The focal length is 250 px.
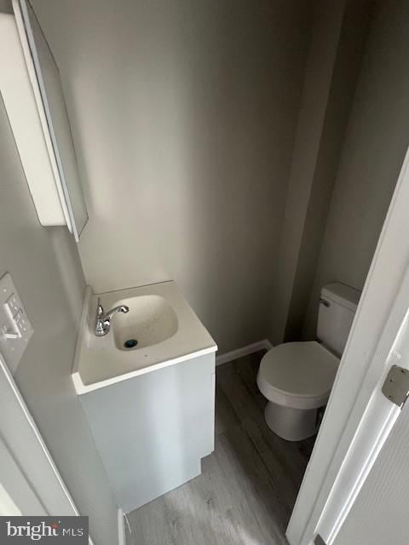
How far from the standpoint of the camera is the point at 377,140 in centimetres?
123

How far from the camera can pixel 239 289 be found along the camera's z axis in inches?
70.9

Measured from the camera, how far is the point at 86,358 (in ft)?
3.20

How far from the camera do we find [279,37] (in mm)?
1207

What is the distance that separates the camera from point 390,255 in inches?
19.4

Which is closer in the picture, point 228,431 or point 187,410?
point 187,410

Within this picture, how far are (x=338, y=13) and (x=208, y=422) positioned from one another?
6.49 feet

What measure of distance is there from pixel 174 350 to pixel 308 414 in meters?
1.01

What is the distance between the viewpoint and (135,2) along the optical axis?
37.8 inches

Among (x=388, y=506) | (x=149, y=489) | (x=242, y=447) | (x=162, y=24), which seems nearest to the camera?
(x=388, y=506)

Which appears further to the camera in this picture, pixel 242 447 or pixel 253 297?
pixel 253 297

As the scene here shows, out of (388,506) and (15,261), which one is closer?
(15,261)

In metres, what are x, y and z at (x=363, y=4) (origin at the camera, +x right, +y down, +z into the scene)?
(0.71, -1.19, 1.10)

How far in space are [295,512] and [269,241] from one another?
55.1 inches

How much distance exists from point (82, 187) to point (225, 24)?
971mm

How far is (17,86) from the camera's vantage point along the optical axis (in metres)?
0.59

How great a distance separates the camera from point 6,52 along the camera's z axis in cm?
55

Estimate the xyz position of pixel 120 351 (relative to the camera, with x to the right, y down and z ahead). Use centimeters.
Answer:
(-34, 32, 102)

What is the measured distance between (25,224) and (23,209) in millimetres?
35

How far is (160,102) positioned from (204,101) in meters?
0.21

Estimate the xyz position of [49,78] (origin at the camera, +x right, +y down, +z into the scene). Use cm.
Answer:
(-46, -58, 74)

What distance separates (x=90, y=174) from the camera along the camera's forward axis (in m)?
1.15

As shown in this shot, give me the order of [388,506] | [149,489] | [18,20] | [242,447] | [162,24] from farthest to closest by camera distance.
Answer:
1. [242,447]
2. [149,489]
3. [162,24]
4. [388,506]
5. [18,20]
